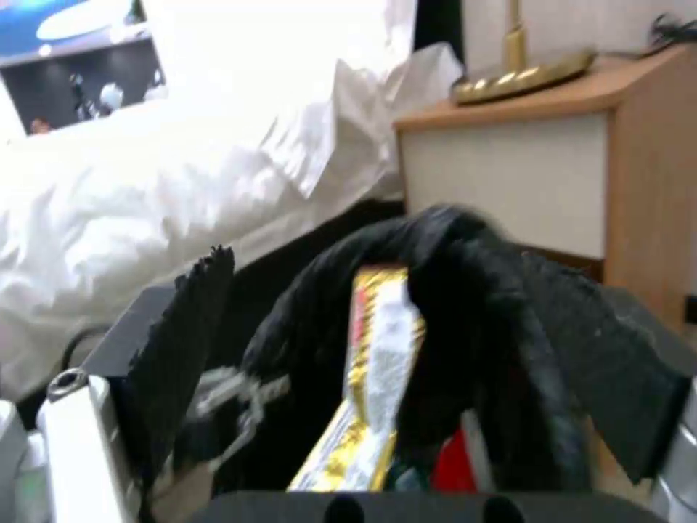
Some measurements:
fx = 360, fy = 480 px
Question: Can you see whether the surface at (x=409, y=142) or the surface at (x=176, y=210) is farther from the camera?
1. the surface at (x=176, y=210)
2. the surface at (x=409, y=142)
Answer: 2. the surface at (x=409, y=142)

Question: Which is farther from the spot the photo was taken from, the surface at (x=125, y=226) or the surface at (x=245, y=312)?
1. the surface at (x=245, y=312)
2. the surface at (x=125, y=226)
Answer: 1. the surface at (x=245, y=312)

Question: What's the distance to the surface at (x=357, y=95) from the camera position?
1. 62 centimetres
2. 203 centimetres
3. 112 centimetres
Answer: 1. 62 centimetres

